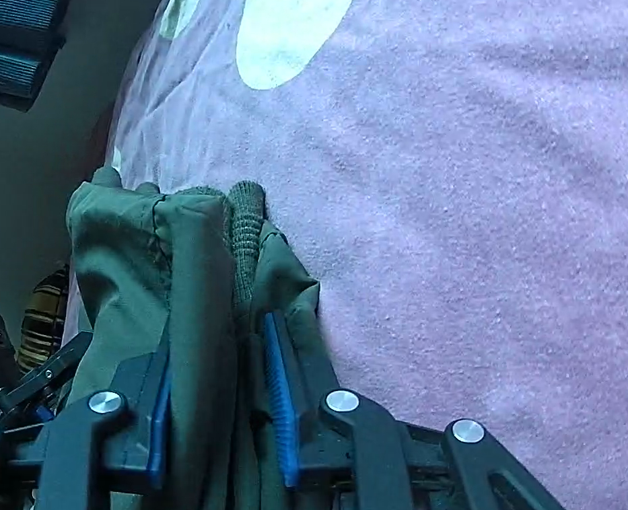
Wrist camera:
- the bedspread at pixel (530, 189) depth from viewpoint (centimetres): 6.9
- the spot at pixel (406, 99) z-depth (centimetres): 10.0
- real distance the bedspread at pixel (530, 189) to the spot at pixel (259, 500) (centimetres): 10.0
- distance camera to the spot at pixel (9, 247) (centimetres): 102.9
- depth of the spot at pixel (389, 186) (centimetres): 10.3
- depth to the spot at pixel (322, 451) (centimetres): 7.4
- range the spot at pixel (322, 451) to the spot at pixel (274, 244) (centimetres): 7.6
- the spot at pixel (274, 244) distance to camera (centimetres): 13.6
